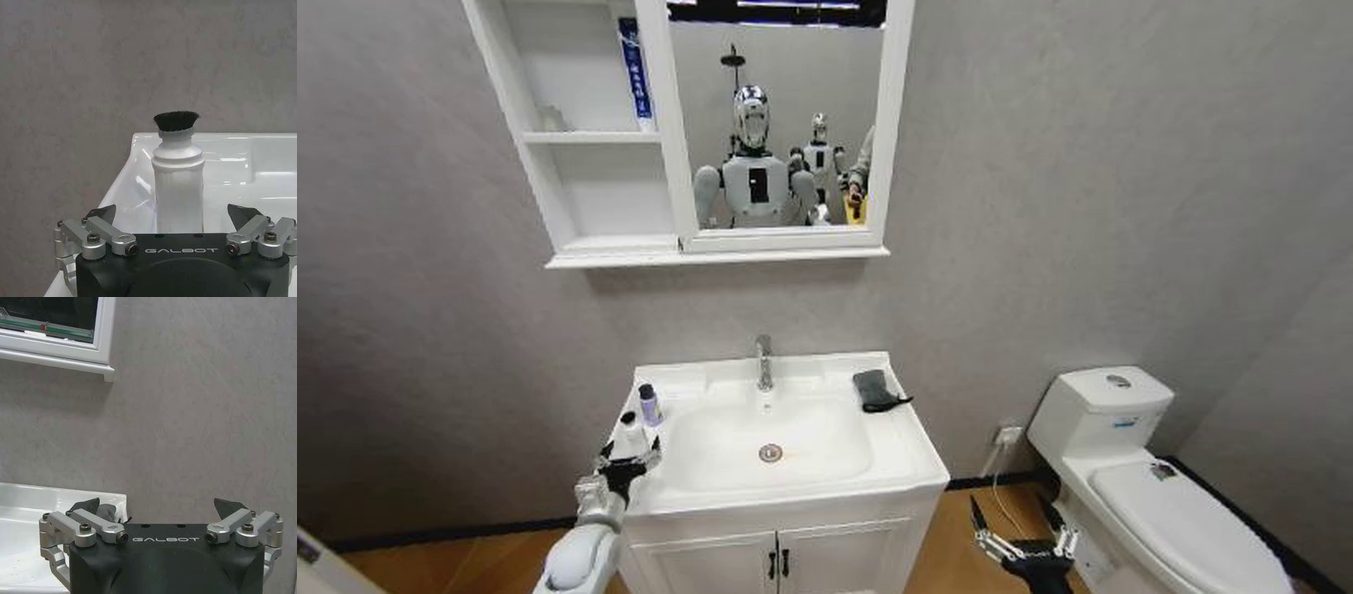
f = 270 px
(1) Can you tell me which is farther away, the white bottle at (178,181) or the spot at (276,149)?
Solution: The spot at (276,149)
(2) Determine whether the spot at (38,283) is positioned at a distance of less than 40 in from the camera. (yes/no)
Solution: Yes
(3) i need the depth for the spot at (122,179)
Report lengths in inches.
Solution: Roughly 14.0 in
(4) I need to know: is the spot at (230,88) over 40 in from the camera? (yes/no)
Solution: No
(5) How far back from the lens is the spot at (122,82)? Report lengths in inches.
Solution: Roughly 19.1 in
